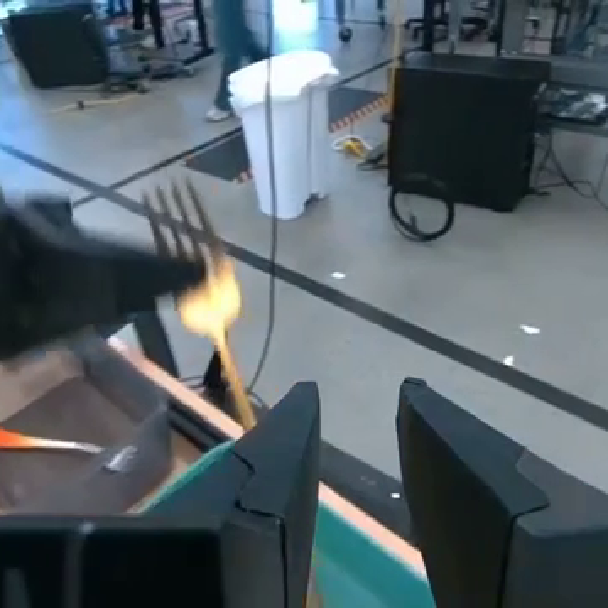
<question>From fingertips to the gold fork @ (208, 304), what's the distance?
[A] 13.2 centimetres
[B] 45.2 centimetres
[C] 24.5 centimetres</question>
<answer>[A]</answer>
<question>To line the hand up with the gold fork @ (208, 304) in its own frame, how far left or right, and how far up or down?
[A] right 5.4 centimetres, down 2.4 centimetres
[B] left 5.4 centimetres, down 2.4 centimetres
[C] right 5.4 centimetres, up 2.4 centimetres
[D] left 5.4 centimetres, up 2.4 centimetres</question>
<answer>[B]</answer>
